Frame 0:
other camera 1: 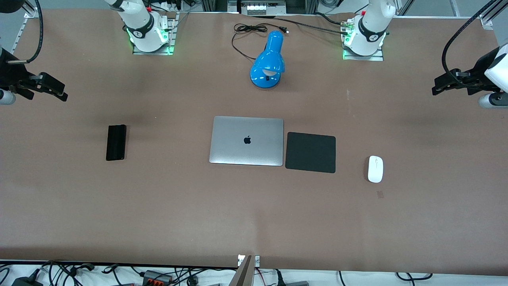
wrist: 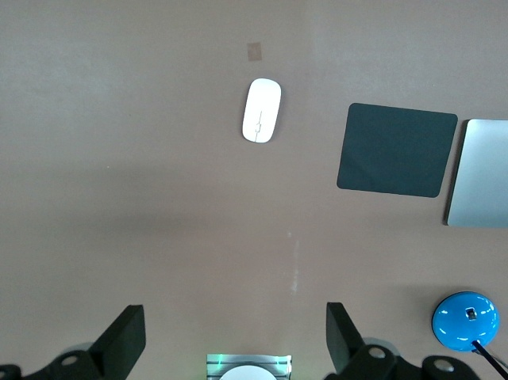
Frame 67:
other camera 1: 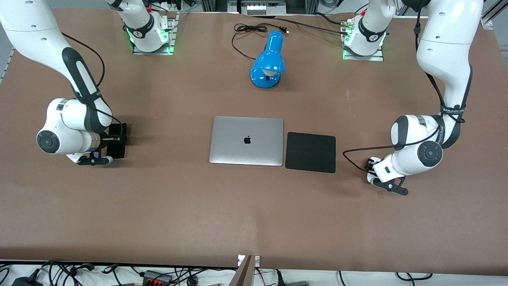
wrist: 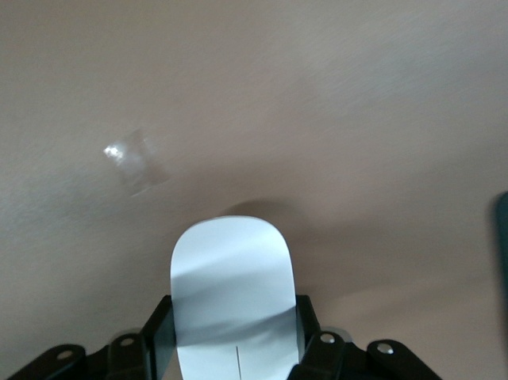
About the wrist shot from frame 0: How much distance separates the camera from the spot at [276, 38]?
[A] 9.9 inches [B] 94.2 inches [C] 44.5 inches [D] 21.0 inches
[D]
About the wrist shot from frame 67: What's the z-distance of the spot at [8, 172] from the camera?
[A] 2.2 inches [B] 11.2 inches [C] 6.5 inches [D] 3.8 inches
[C]
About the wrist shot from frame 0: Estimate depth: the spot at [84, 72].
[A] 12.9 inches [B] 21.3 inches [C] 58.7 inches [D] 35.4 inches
[B]
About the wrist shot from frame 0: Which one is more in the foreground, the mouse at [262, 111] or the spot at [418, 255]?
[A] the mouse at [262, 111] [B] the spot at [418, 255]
[A]
